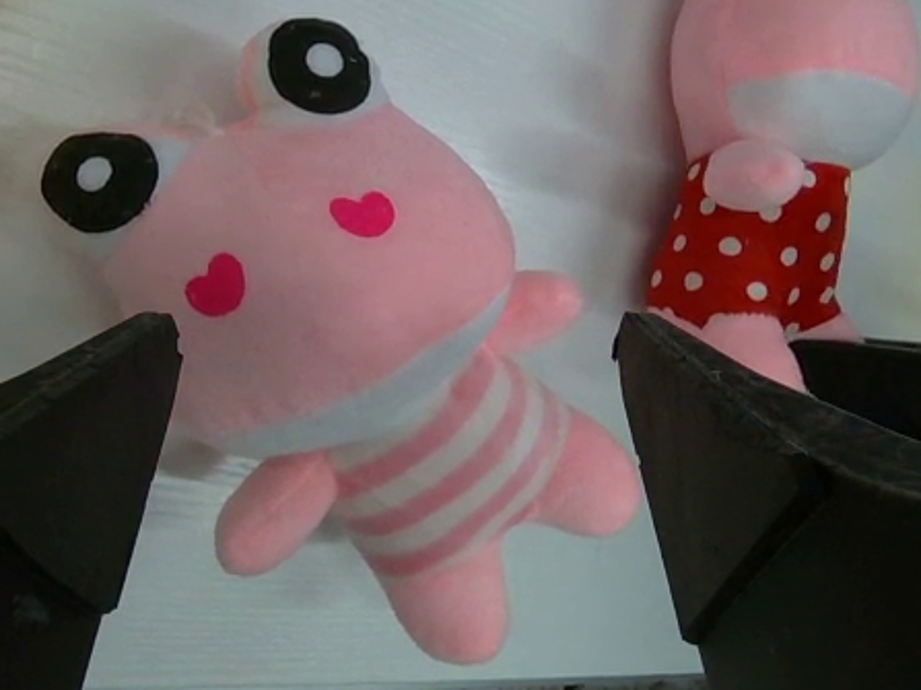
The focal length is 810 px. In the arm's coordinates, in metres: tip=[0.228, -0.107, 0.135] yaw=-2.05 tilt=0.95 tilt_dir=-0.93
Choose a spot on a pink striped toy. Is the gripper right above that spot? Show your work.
Pink striped toy: pixel (361, 291)
Where the gripper would land: (290, 295)
Offset right in the picture ≈ 0.017 m
Offset up in the picture ≈ 0.001 m
Picture right, in the arm's axes = (cos(yaw), sin(yaw)) = (cos(-2.05), sin(-2.05)) = (-0.461, -0.887)
Picture up, in the arm's axes = (-sin(yaw), cos(yaw)) = (0.887, -0.461)
Move = offset right × picture right + offset up × picture up = 0.017 × (-0.461, -0.887) + 0.001 × (0.887, -0.461) = (-0.007, -0.016) m
Goal = tip + move = (0.228, -0.107) + (-0.007, -0.016) = (0.221, -0.123) m
Distance to move = √((-0.007)² + (-0.016)²) = 0.017 m
Lined up (within 0.02 m)? 0.017 < 0.02, so yes
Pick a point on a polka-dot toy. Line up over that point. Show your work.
Polka-dot toy: pixel (773, 147)
Where the gripper would land: (290, 295)
Offset right in the picture ≈ 0.190 m
Offset up in the picture ≈ 0.039 m
Picture right, in the arm's axes = (cos(yaw), sin(yaw)) = (cos(-2.05), sin(-2.05)) = (-0.461, -0.887)
Picture up, in the arm's axes = (-sin(yaw), cos(yaw)) = (0.887, -0.461)
Move = offset right × picture right + offset up × picture up = 0.190 × (-0.461, -0.887) + 0.039 × (0.887, -0.461) = (-0.053, -0.187) m
Goal = tip + move = (0.228, -0.107) + (-0.053, -0.187) = (0.175, -0.294) m
Distance to move = √((-0.053)² + (-0.187)²) = 0.194 m
Lined up already (within 0.02 m)? 0.194 ≥ 0.02, so no
